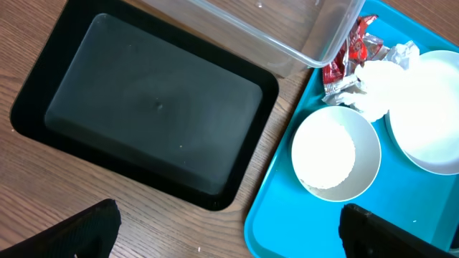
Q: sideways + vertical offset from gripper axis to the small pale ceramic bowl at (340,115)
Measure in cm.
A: The in-plane displacement from the gripper axis to the small pale ceramic bowl at (340,115) amounts to 14.8 centimeters right and 4.7 centimeters down.
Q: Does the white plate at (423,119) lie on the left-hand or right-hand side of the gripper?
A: For the white plate at (423,119), it's right.
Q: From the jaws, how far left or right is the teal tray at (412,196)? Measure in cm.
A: 27.9 centimeters right to line up with the teal tray at (412,196).
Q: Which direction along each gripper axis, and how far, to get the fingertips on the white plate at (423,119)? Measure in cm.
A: The TCP reaches the white plate at (423,119) after a tool-frame translation of 30.1 centimeters right, 7.1 centimeters down and 26.1 centimeters forward.
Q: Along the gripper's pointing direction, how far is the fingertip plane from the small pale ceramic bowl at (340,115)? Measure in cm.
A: Still 21.9 centimeters.
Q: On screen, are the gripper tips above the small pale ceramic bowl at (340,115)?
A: No.
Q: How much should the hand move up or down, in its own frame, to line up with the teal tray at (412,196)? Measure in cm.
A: The gripper's vertical error to the teal tray at (412,196), expressed in its own frame, is 17.5 centimeters down.
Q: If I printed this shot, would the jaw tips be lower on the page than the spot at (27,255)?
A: No.
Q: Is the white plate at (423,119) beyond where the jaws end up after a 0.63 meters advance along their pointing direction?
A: No.
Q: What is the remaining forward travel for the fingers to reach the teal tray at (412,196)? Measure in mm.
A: The teal tray at (412,196): 203 millimeters.
